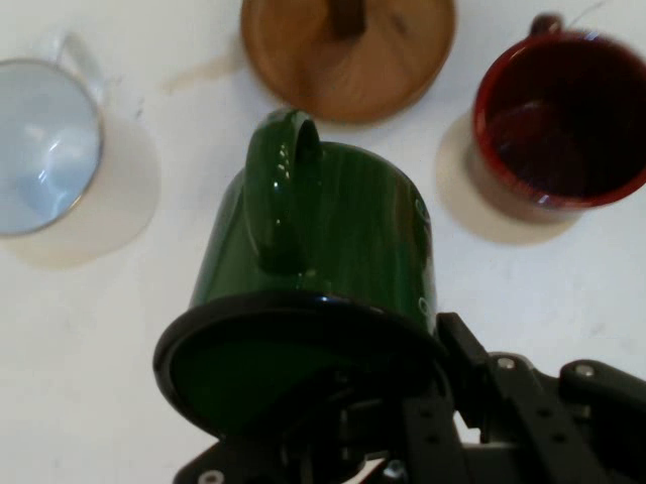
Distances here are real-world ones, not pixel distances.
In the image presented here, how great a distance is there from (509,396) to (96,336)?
0.37 metres

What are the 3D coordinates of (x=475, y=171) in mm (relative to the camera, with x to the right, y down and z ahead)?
(104, -48, 415)

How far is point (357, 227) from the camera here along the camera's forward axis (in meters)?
0.15

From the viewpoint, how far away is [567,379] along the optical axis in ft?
0.45

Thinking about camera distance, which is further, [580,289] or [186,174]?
[186,174]

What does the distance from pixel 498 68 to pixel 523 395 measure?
273 mm

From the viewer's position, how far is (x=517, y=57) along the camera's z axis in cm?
34.9

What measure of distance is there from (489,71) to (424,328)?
24.6 centimetres

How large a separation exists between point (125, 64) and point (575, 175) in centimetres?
33.1

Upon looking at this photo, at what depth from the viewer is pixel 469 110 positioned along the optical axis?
42.4 cm

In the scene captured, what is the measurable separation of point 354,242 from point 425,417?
5.2 centimetres

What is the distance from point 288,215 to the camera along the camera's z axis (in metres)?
0.13

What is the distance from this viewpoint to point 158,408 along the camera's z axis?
418 millimetres

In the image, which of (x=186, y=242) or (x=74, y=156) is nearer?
(x=74, y=156)

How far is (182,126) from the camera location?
0.45 metres

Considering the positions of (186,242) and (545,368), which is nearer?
(545,368)

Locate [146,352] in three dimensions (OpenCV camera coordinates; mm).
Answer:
(-122, 77, 424)

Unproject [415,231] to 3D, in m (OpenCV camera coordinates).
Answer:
(0.026, -0.003, 0.170)

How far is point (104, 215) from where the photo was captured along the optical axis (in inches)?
16.35

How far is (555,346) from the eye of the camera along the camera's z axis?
0.39 meters

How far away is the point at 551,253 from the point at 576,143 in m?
0.07
